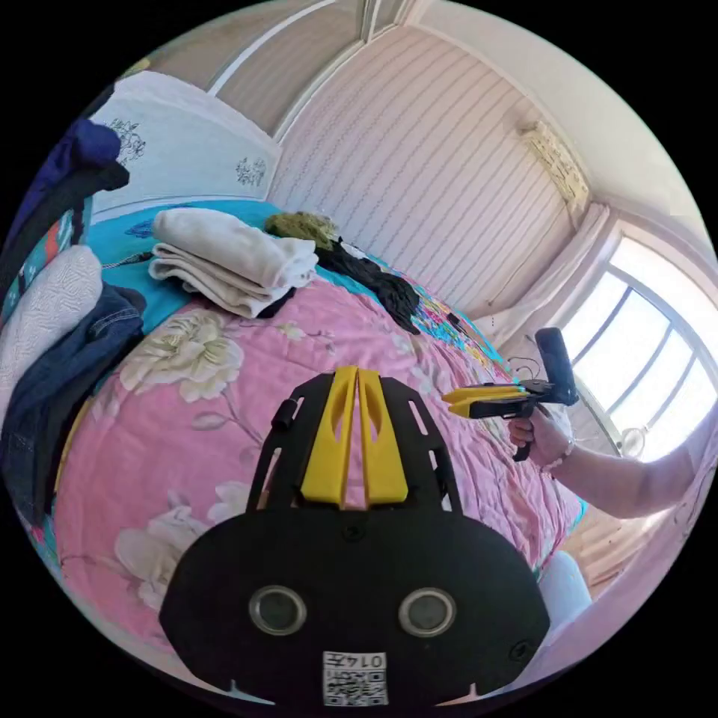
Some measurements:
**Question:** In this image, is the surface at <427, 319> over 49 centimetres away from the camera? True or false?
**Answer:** True.

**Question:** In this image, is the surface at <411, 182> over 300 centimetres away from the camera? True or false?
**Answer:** False.

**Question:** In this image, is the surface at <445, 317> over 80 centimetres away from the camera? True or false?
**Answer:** True.

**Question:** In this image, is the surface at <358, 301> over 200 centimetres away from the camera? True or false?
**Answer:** False.

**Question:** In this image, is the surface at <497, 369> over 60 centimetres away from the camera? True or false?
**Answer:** True.

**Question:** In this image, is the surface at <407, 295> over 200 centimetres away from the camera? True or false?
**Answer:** False.

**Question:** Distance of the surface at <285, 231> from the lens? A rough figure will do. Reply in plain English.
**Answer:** Depth: 88 centimetres.

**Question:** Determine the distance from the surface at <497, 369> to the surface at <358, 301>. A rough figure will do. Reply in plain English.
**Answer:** Around 119 centimetres.

